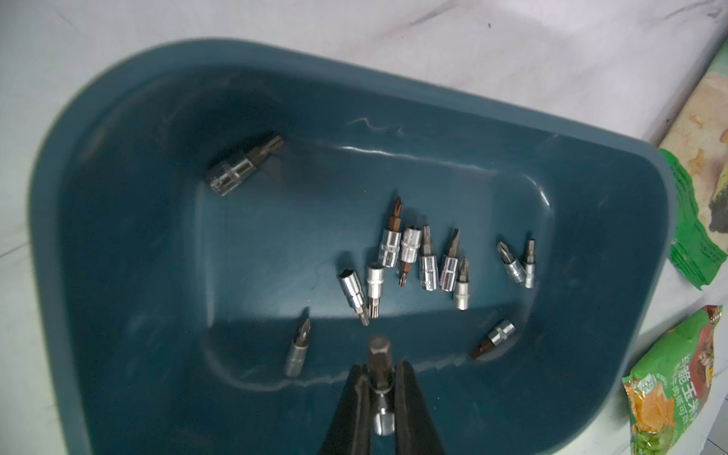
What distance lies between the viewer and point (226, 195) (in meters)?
0.122

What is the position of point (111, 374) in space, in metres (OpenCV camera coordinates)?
(-0.084, 0.045, 0.082)

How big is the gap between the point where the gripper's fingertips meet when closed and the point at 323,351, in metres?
0.076

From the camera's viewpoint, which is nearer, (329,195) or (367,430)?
(367,430)

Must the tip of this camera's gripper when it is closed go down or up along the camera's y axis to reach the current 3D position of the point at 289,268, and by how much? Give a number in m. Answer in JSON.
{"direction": "up", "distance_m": 0.029}

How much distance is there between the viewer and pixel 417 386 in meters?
0.079

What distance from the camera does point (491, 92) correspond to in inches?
5.84

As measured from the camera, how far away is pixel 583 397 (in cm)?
16.4

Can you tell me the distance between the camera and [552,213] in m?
0.181

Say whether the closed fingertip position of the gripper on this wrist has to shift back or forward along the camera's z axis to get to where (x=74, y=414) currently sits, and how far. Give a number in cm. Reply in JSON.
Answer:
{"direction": "back", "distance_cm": 2.4}

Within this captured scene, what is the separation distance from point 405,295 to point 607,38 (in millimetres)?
199

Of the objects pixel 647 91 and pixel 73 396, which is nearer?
pixel 73 396

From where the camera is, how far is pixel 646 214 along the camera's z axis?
0.130 metres

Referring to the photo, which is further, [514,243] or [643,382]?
[643,382]

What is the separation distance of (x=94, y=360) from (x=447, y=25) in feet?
0.626

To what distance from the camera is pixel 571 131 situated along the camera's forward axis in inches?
3.57

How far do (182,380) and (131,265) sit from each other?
0.066 m

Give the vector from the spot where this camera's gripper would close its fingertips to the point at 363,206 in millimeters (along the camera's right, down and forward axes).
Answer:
(-4, -61, 48)

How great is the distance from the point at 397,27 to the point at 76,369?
0.169 meters

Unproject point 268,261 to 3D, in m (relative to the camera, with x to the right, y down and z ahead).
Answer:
(-0.055, 0.018, 0.136)

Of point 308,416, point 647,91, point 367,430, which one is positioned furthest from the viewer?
point 647,91

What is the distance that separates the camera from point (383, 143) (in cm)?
13.3

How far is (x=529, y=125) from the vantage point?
3.35 inches

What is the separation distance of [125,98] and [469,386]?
0.734 feet

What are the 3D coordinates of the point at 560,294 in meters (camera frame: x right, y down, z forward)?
(0.139, 0.047, 0.186)

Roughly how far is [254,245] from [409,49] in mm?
123

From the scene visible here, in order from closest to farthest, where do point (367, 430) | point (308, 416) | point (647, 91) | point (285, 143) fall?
point (367, 430) < point (285, 143) < point (308, 416) < point (647, 91)
